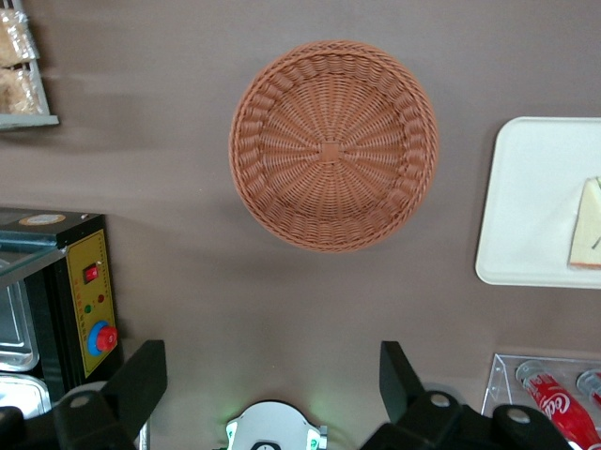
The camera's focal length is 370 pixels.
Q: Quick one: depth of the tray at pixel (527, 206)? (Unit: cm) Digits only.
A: 57
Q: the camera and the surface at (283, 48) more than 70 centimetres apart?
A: no
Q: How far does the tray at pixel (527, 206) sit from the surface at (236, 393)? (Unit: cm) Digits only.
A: 62
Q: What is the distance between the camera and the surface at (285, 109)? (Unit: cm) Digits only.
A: 54
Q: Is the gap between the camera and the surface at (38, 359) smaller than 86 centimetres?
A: yes
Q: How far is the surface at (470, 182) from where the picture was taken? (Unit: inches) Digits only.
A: 22
